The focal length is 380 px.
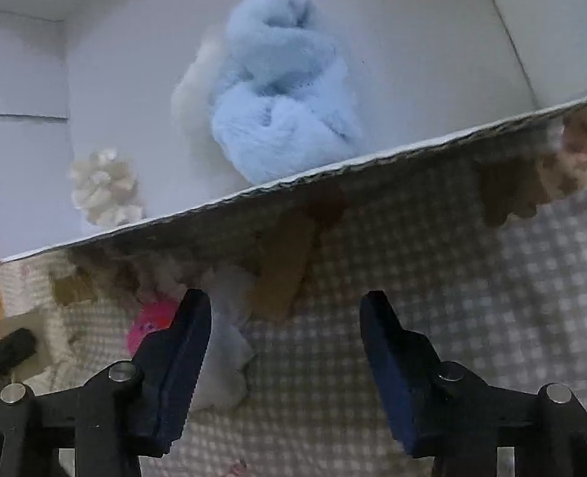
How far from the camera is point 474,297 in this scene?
128 mm

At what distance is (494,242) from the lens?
12.9cm

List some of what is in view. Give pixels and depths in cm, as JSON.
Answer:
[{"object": "pale cloth", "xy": [221, 369], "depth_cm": 17.2}]

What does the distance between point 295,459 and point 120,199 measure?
0.189 metres

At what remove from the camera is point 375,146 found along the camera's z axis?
16.7 cm

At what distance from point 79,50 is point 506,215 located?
1.108 feet

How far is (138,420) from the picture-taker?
0.068 m

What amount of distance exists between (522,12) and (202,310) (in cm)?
15.5

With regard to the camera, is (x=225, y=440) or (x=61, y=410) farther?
(x=225, y=440)

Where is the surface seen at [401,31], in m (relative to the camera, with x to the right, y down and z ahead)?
(0.051, -0.096, 0.153)

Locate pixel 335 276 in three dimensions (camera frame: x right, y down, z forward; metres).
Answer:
(0.019, 0.017, 0.170)

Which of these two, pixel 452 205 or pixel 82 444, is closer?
pixel 82 444

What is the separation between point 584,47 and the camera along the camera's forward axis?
0.063 m

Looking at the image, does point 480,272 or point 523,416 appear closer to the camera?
point 523,416

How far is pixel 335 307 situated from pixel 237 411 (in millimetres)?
71

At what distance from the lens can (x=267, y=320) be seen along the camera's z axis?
0.183 m

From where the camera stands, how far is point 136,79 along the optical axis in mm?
231

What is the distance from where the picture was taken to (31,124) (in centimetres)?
24.6
